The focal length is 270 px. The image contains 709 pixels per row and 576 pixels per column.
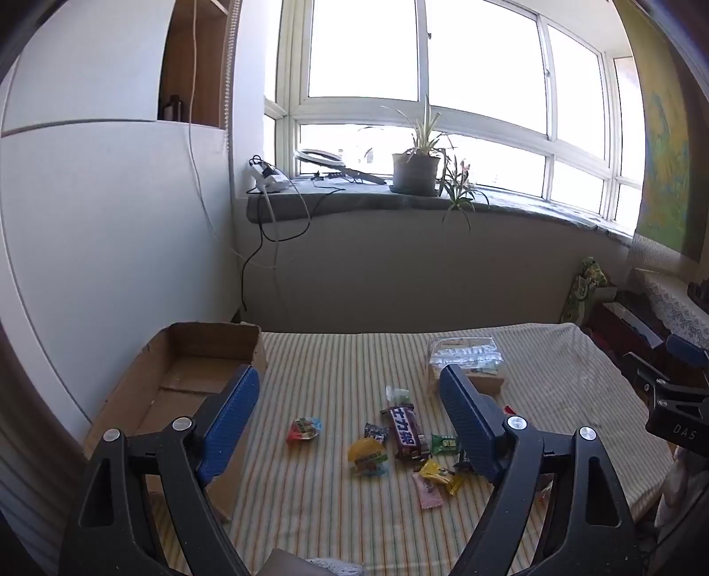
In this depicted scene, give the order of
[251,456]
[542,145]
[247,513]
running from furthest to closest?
[542,145] → [251,456] → [247,513]

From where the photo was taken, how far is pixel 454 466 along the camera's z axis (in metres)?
0.227

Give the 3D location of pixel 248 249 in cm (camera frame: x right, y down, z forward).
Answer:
(-28.3, -12.6, 72.0)

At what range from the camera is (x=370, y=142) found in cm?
127.8

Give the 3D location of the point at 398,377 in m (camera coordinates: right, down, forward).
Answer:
(0.069, 0.116, 0.367)

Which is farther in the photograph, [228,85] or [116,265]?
[228,85]

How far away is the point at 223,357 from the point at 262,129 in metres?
0.826

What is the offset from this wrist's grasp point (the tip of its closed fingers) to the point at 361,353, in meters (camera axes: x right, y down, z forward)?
(0.019, 0.055, 0.280)

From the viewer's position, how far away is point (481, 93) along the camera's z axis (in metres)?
1.117

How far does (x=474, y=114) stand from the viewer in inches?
45.89

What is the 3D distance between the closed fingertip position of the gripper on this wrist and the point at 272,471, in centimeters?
19.5

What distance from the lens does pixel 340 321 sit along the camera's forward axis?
0.804 metres

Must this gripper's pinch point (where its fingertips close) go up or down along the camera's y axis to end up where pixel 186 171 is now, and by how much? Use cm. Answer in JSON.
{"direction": "up", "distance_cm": 28.5}

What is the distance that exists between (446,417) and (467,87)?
5.406 feet

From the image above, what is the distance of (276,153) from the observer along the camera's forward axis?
1.232 meters

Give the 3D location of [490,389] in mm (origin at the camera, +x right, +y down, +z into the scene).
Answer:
(193, 130, 324)

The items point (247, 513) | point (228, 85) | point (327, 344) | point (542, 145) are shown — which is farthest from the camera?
point (542, 145)

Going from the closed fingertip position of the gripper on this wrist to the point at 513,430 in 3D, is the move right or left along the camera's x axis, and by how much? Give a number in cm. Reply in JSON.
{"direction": "right", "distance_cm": 5.0}

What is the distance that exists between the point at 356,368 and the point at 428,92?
146.0cm

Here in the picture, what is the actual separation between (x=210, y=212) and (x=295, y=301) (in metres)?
0.344

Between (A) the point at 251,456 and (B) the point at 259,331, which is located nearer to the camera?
(A) the point at 251,456

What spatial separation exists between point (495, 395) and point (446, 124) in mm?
1413

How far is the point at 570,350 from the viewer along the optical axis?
37.9cm

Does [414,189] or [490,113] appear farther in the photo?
[490,113]

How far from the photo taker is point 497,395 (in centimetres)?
32.2

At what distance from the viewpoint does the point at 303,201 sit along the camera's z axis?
2.195ft

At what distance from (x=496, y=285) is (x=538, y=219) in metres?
0.261
